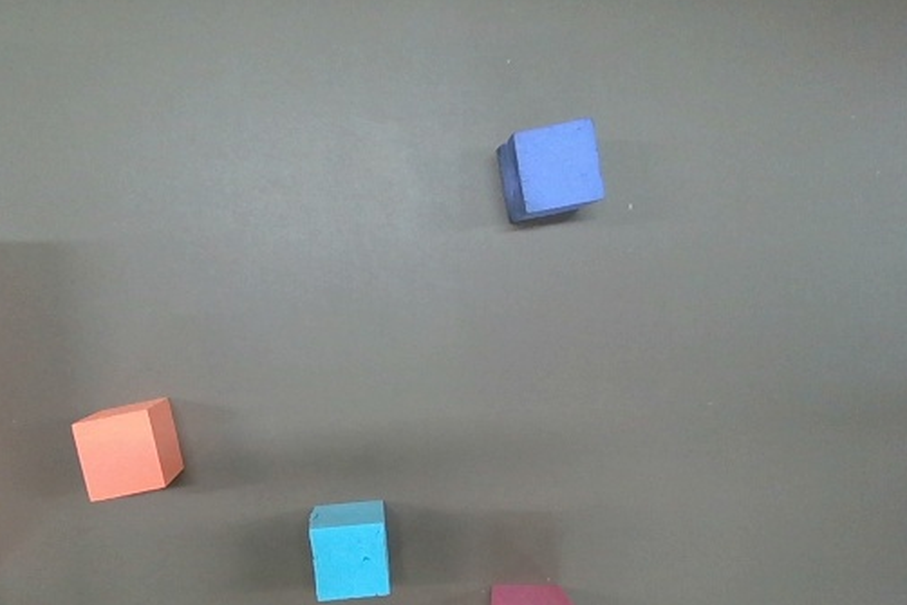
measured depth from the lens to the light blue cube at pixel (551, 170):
507 millimetres
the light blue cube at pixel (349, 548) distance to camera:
537 millimetres
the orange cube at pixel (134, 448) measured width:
76 millimetres
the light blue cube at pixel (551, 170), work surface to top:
61 millimetres
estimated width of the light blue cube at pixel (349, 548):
57 millimetres
